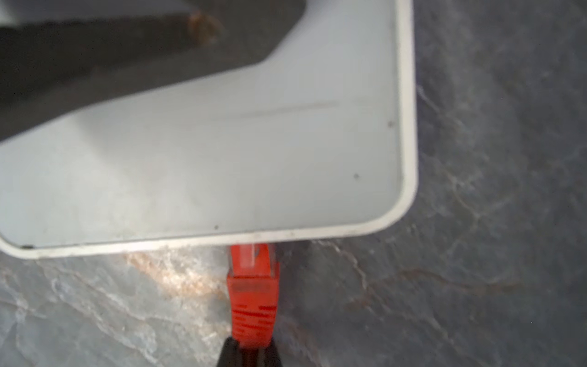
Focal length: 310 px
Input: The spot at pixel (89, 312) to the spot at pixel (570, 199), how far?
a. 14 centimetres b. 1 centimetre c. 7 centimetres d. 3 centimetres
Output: a
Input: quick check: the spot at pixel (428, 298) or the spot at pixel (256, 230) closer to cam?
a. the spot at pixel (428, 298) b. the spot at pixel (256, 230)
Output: b
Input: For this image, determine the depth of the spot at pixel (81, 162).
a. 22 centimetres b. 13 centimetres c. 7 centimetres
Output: c
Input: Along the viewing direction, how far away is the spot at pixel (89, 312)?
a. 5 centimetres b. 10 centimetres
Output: b
